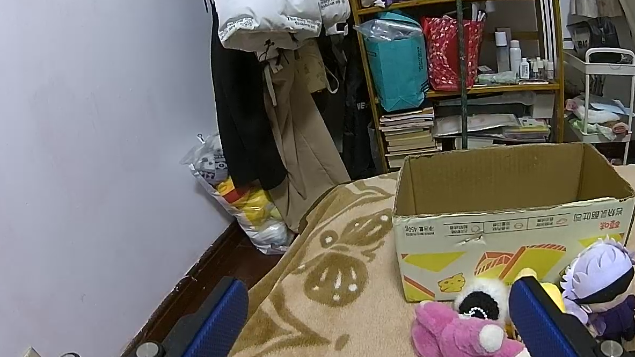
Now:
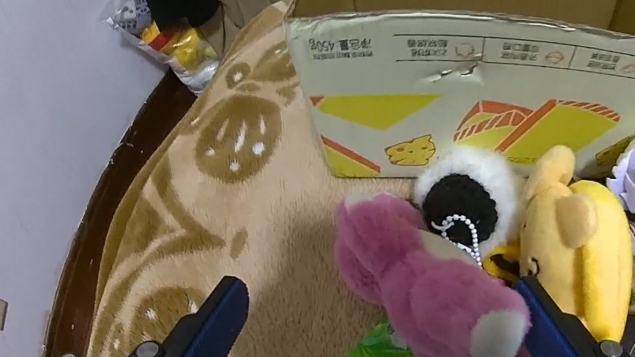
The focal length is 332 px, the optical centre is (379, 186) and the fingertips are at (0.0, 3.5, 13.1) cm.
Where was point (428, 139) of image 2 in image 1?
[461, 275]
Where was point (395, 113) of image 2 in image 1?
[443, 262]
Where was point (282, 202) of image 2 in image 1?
[373, 317]
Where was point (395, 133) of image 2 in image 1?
[443, 273]
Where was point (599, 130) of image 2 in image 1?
[556, 257]
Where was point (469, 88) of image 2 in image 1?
[479, 246]
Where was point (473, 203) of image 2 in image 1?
[485, 303]
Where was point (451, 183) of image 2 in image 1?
[473, 295]
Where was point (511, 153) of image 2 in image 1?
[506, 279]
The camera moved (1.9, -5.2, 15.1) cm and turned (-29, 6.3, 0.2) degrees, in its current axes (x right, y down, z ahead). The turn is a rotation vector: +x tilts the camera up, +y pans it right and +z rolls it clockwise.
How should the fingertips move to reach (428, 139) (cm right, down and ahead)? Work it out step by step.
Match in image 1: (461, 275)
Lens distortion: too large to triangulate
Estimated depth ≈ 17.2 cm
Right of the camera = (x − centre x) × depth ÷ focal length = (428 − 379) × 17.2 ÷ 332 = 2.5 cm
Down from the camera = (y − centre y) × depth ÷ focal length = (139 − 186) × 17.2 ÷ 332 = -2.4 cm
Offset = (right, down, depth) − fingertips = (2.5, -2.4, 17.2) − (0.0, 3.5, 13.1) = (2.5, -5.9, 4.1) cm
Between the fingers? no
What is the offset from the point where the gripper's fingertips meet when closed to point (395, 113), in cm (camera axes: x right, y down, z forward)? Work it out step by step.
Match in image 1: (443, 262)
Lens distortion: too large to triangulate
Estimated depth ≈ 15.5 cm
Right of the camera = (x − centre x) × depth ÷ focal length = (395 − 379) × 15.5 ÷ 332 = 0.7 cm
Down from the camera = (y − centre y) × depth ÷ focal length = (113 − 186) × 15.5 ÷ 332 = -3.4 cm
Offset = (right, down, depth) − fingertips = (0.7, -3.4, 15.5) − (0.0, 3.5, 13.1) = (0.7, -6.9, 2.4) cm
Between the fingers? no
